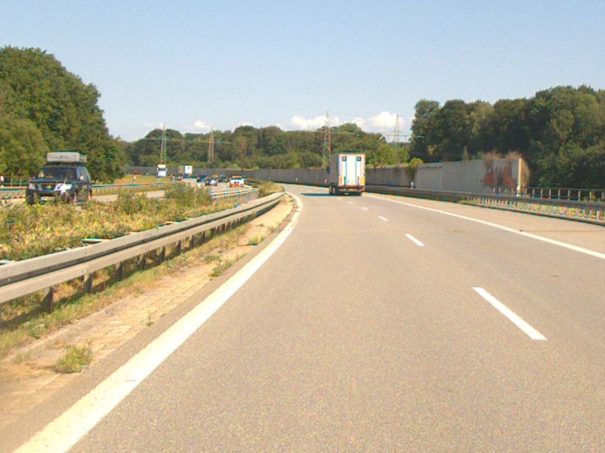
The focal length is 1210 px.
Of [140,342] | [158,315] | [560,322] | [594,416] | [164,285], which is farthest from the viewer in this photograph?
[164,285]

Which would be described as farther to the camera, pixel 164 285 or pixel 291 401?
pixel 164 285

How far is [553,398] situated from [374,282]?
9973mm

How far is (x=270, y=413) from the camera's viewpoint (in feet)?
26.5

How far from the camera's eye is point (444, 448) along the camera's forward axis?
7015 mm

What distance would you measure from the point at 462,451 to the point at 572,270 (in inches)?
572

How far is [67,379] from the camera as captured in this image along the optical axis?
959 centimetres

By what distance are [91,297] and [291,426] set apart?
7007mm

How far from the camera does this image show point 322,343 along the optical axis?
455 inches

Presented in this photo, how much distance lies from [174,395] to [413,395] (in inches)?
68.0

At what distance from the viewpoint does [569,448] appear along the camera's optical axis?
696 centimetres

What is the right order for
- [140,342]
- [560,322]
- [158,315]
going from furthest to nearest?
[158,315] > [560,322] > [140,342]

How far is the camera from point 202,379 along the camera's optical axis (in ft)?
31.2

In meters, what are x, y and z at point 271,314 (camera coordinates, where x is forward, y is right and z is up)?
(14.19, -0.36, -0.97)

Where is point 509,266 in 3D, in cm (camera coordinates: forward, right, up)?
(2233, 385, -71)

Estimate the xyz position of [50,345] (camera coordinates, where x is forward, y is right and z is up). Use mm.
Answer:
(11704, -2376, -1071)

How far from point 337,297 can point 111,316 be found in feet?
10.5

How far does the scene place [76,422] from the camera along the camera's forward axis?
7888mm

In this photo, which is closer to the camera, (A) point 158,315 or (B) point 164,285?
(A) point 158,315

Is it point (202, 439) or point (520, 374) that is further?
point (520, 374)

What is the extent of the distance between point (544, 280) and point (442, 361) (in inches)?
360

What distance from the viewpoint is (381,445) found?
23.5 ft

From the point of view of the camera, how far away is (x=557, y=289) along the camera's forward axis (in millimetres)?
17501
